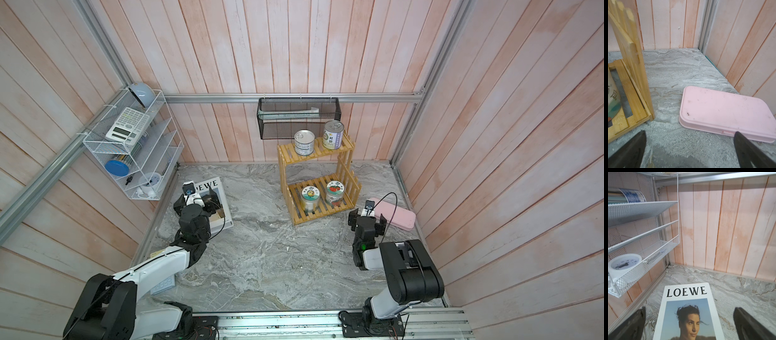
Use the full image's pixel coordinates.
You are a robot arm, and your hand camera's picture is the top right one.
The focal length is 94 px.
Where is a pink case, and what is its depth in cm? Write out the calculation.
Position in the image: (727, 112)
Opposite edges: (729, 136), (736, 94)
Apparent size = √((736 − 729)² + (136 − 94)²) = 43 px
Actual size ≈ 9.6 cm
Distance from the camera = focal length × actual size ÷ apparent size = 94 × 9.6 ÷ 43 = 21.0 cm
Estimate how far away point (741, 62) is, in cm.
33.5
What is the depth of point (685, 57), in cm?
40.2
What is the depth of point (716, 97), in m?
0.222
